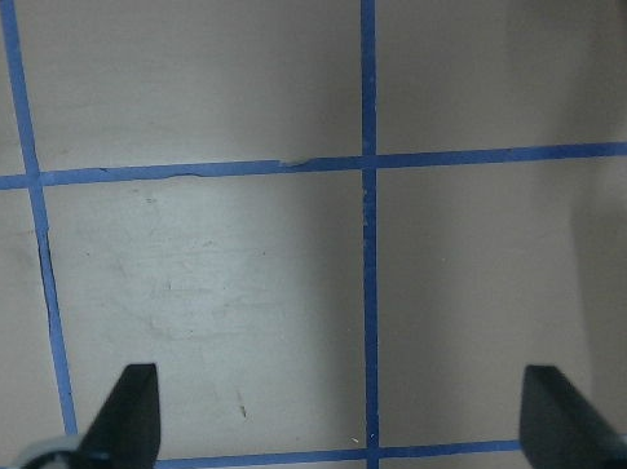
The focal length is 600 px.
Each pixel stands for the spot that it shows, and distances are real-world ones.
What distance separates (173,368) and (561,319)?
0.296 meters

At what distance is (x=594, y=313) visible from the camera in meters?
0.461

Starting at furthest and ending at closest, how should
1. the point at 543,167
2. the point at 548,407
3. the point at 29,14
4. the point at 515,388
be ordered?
the point at 515,388 > the point at 543,167 > the point at 29,14 > the point at 548,407

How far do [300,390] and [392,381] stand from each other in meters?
0.071

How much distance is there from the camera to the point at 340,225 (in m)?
0.437

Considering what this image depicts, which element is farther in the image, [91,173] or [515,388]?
[515,388]

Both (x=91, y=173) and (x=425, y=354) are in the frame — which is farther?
(x=425, y=354)

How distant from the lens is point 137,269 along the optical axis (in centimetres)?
43.4

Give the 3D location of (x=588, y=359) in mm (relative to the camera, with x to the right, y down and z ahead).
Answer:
(211, 96, 468)

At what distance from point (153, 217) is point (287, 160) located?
0.345 ft

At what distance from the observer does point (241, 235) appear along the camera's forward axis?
17.06 inches

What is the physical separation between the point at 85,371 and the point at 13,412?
2.60 inches

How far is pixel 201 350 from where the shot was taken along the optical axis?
0.450 metres

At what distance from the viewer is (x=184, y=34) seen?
402 millimetres

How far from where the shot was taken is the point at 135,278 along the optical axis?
0.435 m

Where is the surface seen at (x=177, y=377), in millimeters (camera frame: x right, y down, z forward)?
(-103, 109, 453)

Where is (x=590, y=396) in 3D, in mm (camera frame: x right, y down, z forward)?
(214, 125, 474)

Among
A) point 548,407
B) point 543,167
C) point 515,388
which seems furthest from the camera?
point 515,388

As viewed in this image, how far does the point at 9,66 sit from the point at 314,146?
0.711 feet

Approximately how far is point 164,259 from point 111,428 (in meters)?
0.332

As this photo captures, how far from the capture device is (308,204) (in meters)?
0.432

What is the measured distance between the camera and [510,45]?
16.48 inches
